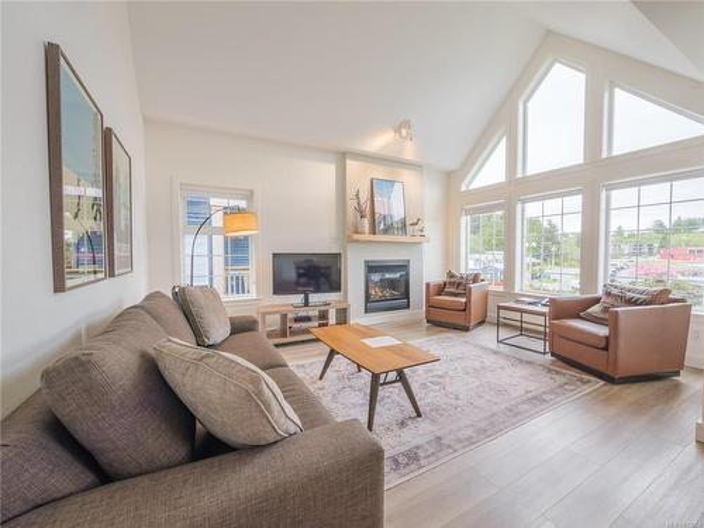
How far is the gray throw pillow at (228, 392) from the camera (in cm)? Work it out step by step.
Edges: (174, 337), (263, 445)
True size ≈ 37.6 cm
Size in the image = √((263 - 174)² + (445 - 337)²) = 140 px
Focal length ≈ 300 px
Depth = focal length · true size / size in the image = 300 · 37.6 / 140 = 80.6 cm
